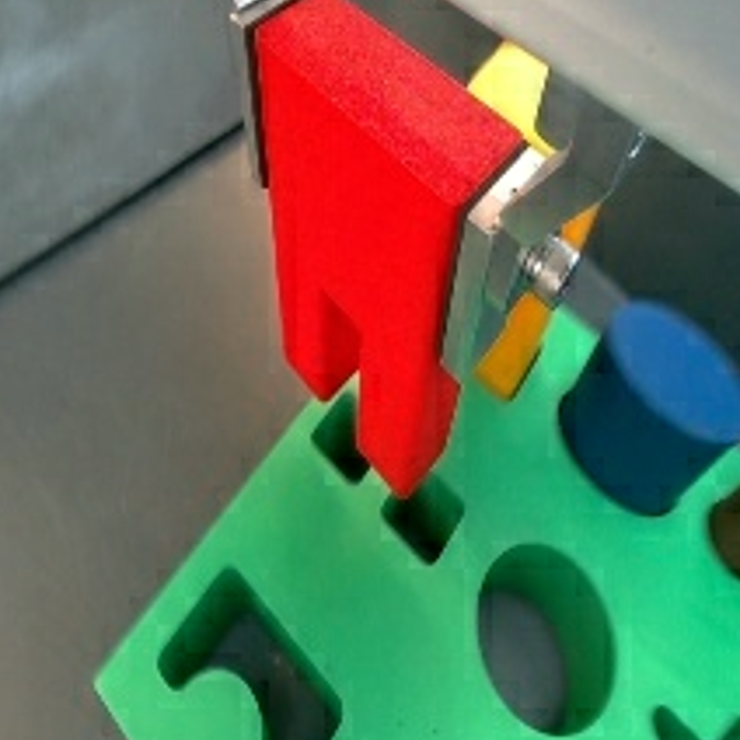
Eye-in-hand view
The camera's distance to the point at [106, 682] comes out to 19.2 cm.
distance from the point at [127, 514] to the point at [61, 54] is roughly 22.0 cm
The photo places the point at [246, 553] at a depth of 21.5 cm.
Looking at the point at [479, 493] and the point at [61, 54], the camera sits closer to the point at [479, 493].
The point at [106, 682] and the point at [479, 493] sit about 15.3 cm from each other.
